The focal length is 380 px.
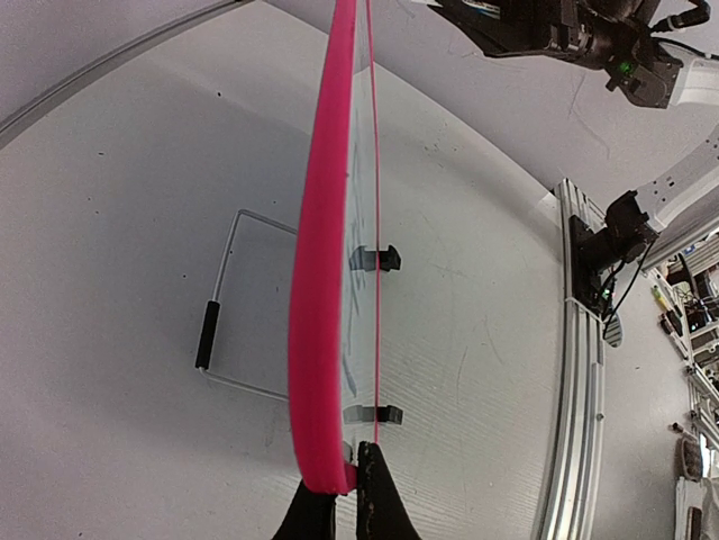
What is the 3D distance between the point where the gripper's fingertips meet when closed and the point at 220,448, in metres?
0.205

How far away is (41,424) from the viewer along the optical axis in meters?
0.198

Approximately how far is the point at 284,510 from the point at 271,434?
6.2 centimetres

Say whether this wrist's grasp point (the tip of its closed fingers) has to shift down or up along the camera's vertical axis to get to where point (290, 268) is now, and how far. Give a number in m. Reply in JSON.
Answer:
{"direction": "up", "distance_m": 0.047}

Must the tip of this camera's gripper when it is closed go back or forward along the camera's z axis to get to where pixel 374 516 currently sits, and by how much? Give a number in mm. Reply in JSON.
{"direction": "back", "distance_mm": 32}

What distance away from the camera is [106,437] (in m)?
0.219

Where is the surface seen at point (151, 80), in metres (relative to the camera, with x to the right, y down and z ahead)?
(-0.244, -0.224, 0.389)

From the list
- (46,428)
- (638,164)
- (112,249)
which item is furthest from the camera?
(638,164)

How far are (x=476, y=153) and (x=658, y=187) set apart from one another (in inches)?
12.23

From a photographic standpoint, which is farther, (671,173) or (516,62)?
(516,62)

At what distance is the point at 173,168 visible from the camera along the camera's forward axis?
0.347 m

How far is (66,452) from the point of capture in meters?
0.199

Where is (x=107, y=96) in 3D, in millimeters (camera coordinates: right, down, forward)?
(-281, -193, 352)

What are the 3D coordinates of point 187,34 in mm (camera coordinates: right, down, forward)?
(-239, -336, 457)

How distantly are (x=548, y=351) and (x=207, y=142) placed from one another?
0.493 m

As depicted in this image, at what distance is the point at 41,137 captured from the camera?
0.961 feet

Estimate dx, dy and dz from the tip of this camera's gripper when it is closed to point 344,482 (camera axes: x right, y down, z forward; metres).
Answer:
(-0.001, -0.016, -0.038)

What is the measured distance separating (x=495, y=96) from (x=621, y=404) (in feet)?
1.863

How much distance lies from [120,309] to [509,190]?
0.584 meters

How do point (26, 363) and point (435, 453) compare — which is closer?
point (26, 363)

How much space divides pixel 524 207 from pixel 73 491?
68.5cm

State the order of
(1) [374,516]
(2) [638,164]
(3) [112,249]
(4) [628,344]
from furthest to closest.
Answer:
(2) [638,164] → (4) [628,344] → (3) [112,249] → (1) [374,516]

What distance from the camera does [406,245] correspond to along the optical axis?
1.417 feet

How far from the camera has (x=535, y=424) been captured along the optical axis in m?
0.388

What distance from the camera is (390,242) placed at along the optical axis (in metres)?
0.424

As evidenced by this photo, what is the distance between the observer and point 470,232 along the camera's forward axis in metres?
0.495

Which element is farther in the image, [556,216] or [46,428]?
[556,216]
